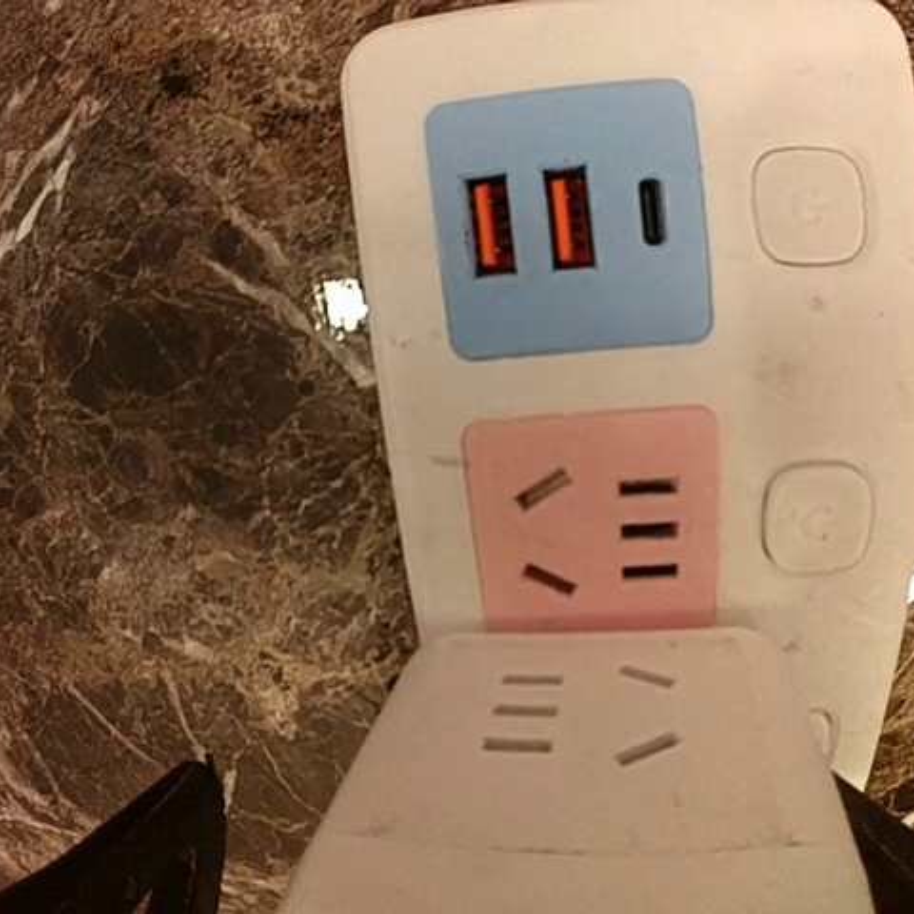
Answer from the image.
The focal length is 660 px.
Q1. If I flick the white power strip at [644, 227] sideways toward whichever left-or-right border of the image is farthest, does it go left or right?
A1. left

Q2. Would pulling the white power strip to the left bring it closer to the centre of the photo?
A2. yes

